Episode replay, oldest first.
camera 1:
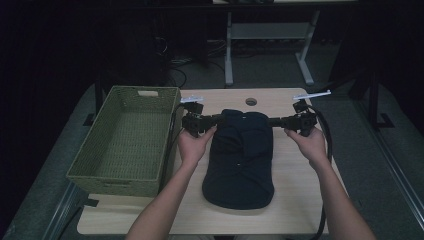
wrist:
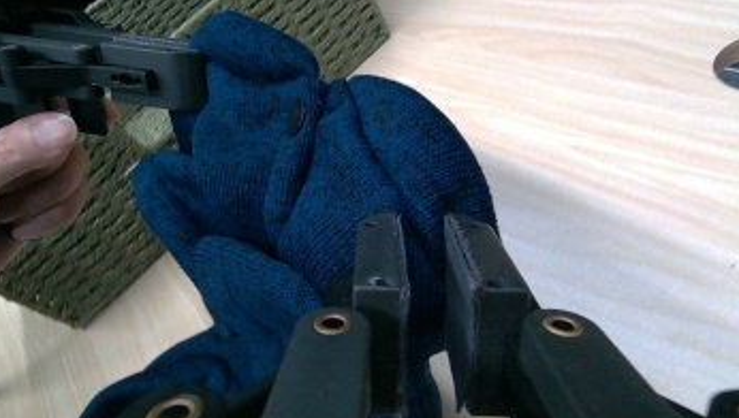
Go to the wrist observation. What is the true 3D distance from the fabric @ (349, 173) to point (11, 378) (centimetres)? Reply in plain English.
roughly 42.8 cm
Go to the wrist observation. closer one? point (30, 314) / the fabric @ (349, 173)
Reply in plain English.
Pretty sure it's the fabric @ (349, 173).
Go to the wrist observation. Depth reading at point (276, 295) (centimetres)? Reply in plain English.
Looks like 12.1 cm.
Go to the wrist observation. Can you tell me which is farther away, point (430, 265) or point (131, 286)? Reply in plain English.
point (131, 286)
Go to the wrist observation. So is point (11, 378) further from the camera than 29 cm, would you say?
Yes
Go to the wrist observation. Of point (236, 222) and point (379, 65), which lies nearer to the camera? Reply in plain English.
Point (236, 222), I think.
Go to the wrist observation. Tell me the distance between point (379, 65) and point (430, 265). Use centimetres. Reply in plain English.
I get 34.9 cm.
